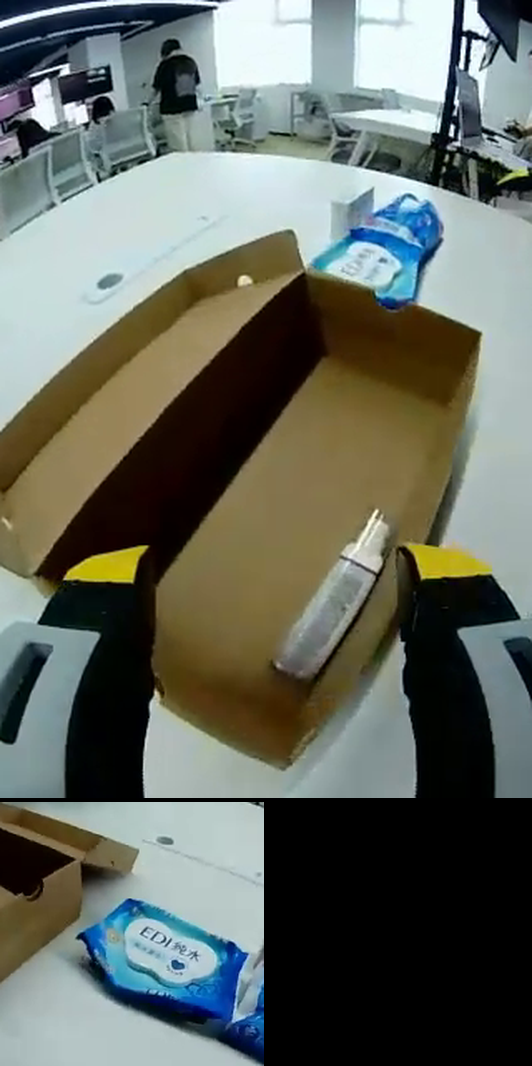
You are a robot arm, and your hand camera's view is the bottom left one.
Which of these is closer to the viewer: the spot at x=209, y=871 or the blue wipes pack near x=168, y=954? The blue wipes pack near x=168, y=954.
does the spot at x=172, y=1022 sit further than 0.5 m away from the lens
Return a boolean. False
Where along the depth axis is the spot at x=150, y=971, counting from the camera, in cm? 29.2 cm.
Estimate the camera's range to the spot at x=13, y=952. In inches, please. 11.4 in.
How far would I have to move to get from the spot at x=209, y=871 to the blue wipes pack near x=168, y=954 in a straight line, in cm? 27.0 cm.
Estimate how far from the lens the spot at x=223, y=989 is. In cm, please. 27.8 cm.
